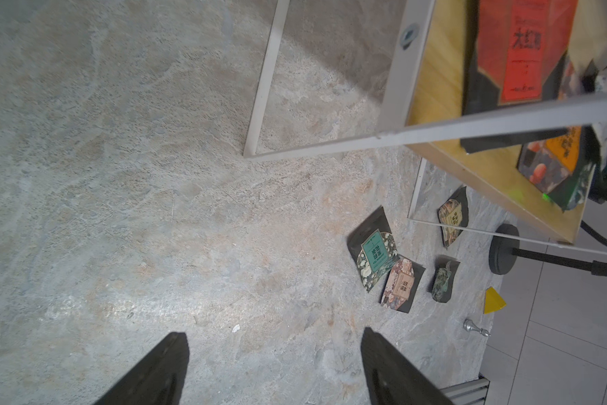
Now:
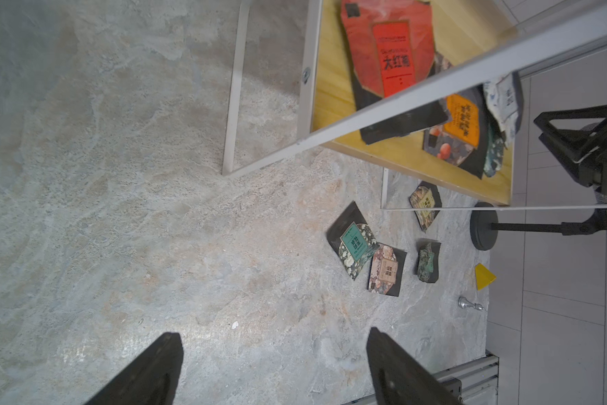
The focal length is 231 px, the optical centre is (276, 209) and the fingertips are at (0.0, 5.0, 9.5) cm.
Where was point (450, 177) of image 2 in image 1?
[534, 207]
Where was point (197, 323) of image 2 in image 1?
[194, 323]
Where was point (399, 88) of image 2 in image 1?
[523, 82]
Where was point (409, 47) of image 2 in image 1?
[545, 21]
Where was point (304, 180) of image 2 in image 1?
[333, 175]
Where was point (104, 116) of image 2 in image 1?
[106, 58]
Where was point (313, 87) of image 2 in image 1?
[421, 56]
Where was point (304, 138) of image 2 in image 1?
[394, 132]
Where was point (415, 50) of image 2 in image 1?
[550, 28]
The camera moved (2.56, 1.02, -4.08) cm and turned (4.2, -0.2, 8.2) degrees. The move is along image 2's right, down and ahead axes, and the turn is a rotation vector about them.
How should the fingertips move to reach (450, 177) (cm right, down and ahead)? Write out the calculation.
In image 1: (534, 207)
Lens distortion: small
Corrected for the turn = (534, 207) rotated by (-4.2, 0.2, -8.2) degrees = (533, 187)
Parallax in x = 533 - 450 = 83 px
Pixels from centre = 533 - 276 = 257 px
Depth = (focal length * move right - pixels from centre * move ahead) / parallax = (231 * 2.56 - 257 * (-4.08)) / 83 = (591.36 - (-1048.56)) / 83 = 1639.92 / 83 = 19.8 cm
Right of the camera: about 15.0 cm
Down from the camera: about -2.6 cm
Offset = (right, down, depth) - fingertips = (15.0, -2.6, 19.8) - (0.0, 5.0, 9.5) = (15.0, -7.6, 10.3) cm
Is that point where the fingertips would close? no
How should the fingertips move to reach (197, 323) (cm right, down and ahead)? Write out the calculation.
In image 1: (194, 323)
Lens distortion: small
Corrected for the turn = (194, 323) rotated by (-4.2, 0.2, -8.2) degrees = (210, 356)
Parallax in y = 356 - 323 = 33 px
Pixels from centre = 356 - 209 = 147 px
Depth = (focal length * move down - pixels from centre * move ahead) / parallax = (231 * 1.02 - 147 * (-4.08)) / 33 = (235.62 - (-599.76)) / 33 = 835.38 / 33 = 25.3 cm
Right of the camera: about -8.7 cm
Down from the camera: about 11.6 cm
Offset = (right, down, depth) - fingertips = (-8.7, 11.6, 25.3) - (0.0, 5.0, 9.5) = (-8.7, 6.6, 15.8) cm
Is that point where the fingertips would close? no
